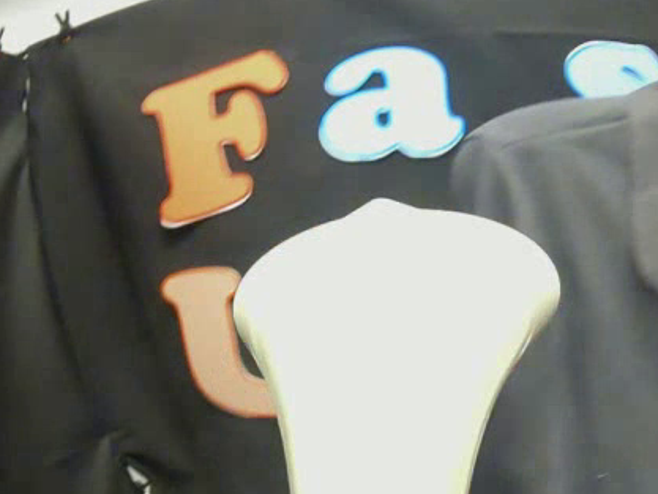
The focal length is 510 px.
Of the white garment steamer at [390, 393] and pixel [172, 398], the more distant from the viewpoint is pixel [172, 398].
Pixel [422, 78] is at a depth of 872 millimetres.
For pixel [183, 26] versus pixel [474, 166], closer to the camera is pixel [474, 166].
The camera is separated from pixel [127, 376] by 966 millimetres.
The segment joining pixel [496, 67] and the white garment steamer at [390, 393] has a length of 897 millimetres.
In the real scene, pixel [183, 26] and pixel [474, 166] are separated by 926 millimetres, point to point.
